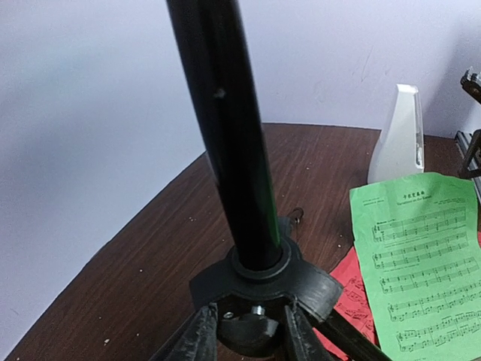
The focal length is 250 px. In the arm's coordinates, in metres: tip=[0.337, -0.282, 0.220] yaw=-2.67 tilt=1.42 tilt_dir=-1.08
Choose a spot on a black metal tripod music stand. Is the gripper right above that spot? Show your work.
Black metal tripod music stand: pixel (261, 298)
Where the gripper would land: (249, 317)
Error right in the picture: about 0.006 m
Error up in the picture: about 0.004 m
Picture right, in the arm's axes = (cos(yaw), sin(yaw)) = (cos(-2.67), sin(-2.67)) = (-0.891, -0.454)
Picture up, in the arm's axes = (-sin(yaw), cos(yaw)) = (0.454, -0.891)
Move = error right * picture right + error up * picture up = 0.006 * (-0.891, -0.454) + 0.004 * (0.454, -0.891) = (-0.004, -0.006) m
Target = tip + move = (0.337, -0.282) + (-0.004, -0.006) = (0.333, -0.288) m
Distance to move = sqrt((-0.004)^2 + (-0.006)^2) = 0.007 m
Lined up (within 0.02 m)? 0.007 < 0.02, so yes
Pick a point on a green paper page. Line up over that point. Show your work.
Green paper page: pixel (415, 222)
Where the gripper would land: (249, 317)
Error right in the picture: about 0.221 m
Error up in the picture: about 0.193 m
Picture right, in the arm's axes = (cos(yaw), sin(yaw)) = (cos(-2.67), sin(-2.67)) = (-0.891, -0.454)
Picture up, in the arm's axes = (-sin(yaw), cos(yaw)) = (0.454, -0.891)
Move = error right * picture right + error up * picture up = 0.221 * (-0.891, -0.454) + 0.193 * (0.454, -0.891) = (-0.109, -0.272) m
Target = tip + move = (0.337, -0.282) + (-0.109, -0.272) = (0.228, -0.554) m
Distance to move = sqrt((-0.109)^2 + (-0.272)^2) = 0.293 m
Lined up already (within 0.02 m)? 0.293 >= 0.02, so no
